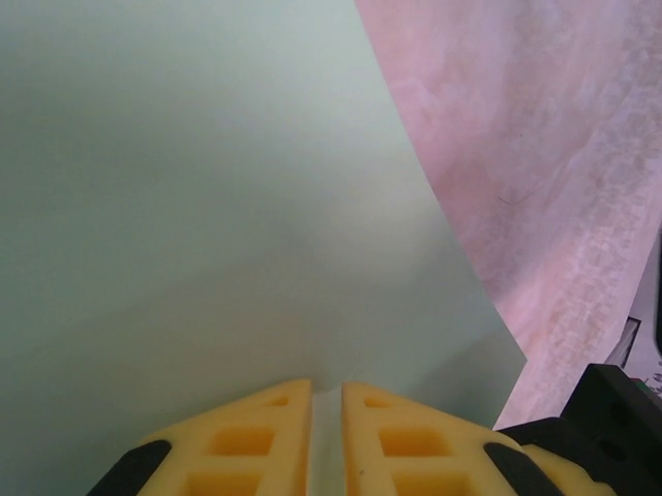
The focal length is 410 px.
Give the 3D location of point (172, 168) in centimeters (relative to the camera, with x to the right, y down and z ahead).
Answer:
(-2.5, -1.3, 6.6)

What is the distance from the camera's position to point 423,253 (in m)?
0.125

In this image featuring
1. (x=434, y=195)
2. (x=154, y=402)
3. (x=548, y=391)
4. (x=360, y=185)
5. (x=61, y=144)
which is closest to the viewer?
(x=61, y=144)

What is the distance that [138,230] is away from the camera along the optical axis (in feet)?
0.214

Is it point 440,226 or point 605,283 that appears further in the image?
point 605,283

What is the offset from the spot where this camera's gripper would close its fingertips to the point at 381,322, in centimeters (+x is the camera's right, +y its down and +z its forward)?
(1.6, -1.3, 2.6)

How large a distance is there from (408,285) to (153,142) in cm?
8.5

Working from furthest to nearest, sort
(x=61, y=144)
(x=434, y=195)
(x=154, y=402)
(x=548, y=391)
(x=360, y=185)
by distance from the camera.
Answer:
(x=548, y=391)
(x=434, y=195)
(x=360, y=185)
(x=154, y=402)
(x=61, y=144)

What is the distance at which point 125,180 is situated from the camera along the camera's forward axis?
6.2 cm

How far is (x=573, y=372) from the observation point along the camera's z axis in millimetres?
353

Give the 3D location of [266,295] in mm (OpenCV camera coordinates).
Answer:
(-12, 9, 87)

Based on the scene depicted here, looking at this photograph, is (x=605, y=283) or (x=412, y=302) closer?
(x=412, y=302)

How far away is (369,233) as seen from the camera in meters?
0.104

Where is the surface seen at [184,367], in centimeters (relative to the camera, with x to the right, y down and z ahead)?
(-2.7, 2.3, 7.9)

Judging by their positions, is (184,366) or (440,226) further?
(440,226)

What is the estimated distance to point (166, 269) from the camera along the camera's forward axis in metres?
0.070

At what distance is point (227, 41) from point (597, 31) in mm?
167

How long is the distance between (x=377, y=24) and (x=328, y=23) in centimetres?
1.4

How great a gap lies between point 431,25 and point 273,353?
8.6 cm

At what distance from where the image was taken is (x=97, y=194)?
60mm

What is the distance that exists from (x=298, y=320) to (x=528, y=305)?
16.0cm

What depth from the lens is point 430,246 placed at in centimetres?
12.6

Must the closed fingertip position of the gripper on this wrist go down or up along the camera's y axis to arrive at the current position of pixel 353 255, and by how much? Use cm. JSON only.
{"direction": "up", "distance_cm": 3.3}

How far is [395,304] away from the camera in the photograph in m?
0.122

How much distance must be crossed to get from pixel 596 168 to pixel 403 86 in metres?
0.175

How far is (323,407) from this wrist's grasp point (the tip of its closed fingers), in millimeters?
21

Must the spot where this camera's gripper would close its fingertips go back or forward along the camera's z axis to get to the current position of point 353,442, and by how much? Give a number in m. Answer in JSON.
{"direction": "back", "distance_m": 0.028}
